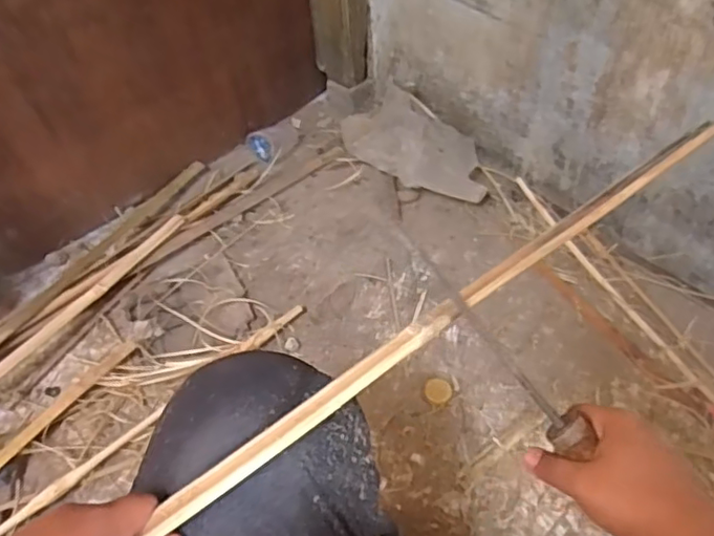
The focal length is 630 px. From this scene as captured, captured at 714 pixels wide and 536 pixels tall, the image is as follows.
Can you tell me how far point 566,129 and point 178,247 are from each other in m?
0.677

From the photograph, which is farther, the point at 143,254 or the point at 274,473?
the point at 143,254

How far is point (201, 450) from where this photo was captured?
42.9 centimetres

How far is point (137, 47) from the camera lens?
1.036 metres

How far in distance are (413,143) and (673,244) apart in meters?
0.468

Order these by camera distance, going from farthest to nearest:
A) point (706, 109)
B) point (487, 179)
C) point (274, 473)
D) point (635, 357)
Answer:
point (487, 179) → point (635, 357) → point (706, 109) → point (274, 473)

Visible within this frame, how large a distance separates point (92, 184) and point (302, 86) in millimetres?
481

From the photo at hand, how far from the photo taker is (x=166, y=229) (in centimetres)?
111.6

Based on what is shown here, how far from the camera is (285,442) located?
42.0cm

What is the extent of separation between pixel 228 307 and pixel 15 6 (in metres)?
0.516

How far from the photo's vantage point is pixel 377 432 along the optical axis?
0.874 metres

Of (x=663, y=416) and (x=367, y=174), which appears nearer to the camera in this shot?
(x=663, y=416)

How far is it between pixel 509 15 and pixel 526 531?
2.441 ft

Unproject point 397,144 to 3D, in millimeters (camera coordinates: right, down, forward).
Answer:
(75, -227, 1152)

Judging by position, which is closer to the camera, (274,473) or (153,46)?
(274,473)

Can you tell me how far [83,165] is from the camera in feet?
3.482

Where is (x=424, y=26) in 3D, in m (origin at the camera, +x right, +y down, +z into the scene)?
(0.119, -0.428, 1.118)

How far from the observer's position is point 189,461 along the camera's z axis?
0.427 meters

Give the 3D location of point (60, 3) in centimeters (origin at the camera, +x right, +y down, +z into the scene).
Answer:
(-43.0, -38.3, 92.2)

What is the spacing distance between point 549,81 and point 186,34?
2.017ft

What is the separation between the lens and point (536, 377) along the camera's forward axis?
912 millimetres

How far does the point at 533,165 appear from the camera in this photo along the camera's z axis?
3.655ft

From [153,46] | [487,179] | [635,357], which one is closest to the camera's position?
[635,357]
